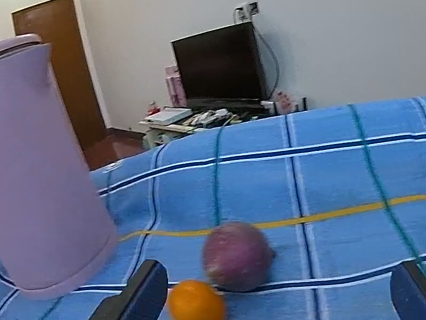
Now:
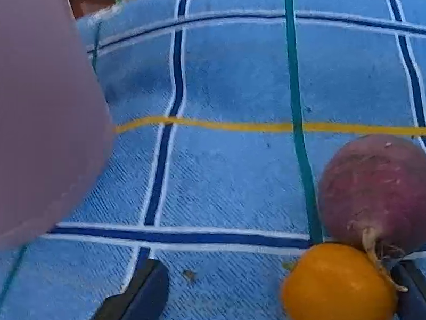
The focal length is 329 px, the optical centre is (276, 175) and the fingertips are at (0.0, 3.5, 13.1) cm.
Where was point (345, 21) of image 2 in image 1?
[253, 156]
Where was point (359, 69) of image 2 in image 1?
[258, 187]
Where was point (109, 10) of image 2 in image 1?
[116, 163]
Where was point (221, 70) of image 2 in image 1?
[177, 200]
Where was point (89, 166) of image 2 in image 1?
[98, 256]
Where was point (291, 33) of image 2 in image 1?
[215, 173]
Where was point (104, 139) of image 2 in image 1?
[109, 243]
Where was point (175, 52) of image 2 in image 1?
[152, 191]
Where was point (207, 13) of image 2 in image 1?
[170, 164]
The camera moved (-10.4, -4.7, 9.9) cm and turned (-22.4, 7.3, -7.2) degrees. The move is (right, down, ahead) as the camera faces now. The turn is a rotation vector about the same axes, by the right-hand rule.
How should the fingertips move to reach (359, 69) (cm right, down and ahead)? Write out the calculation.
Same point in image 1: (258, 187)
Lens distortion: small
With the camera's turn undone = (258, 187) rotated by (22.4, -7.3, 7.2) degrees = (219, 47)
Shift in x = 219 − 359 = -140 px
Pixels from centre = 219 − 276 = -57 px
Depth = (focal length × move right − pixels from centre × move ahead) ÷ shift = (329 × (-10.4) − (-57) × 9.9) ÷ (-140) = (-3421.6 − (-564.3)) ÷ (-140) = -2857.3 ÷ (-140) = 20.4 cm
Right of the camera ≈ 5.4 cm
Down from the camera ≈ -7.0 cm
Offset = (right, down, depth) − fingertips = (5.4, -7.0, 20.4) − (0.0, 3.5, 13.1) = (5.4, -10.5, 7.3) cm
Is that point where the fingertips would close? no
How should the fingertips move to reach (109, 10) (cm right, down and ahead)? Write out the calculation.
Same point in image 1: (116, 163)
Lens distortion: too large to triangulate
Estimated depth ≈ 22.6 cm
Right of the camera ≈ -14.2 cm
Down from the camera ≈ -13.9 cm
Offset = (right, down, depth) − fingertips = (-14.2, -13.9, 22.6) − (0.0, 3.5, 13.1) = (-14.2, -17.4, 9.5) cm
Is that point where the fingertips would close? no
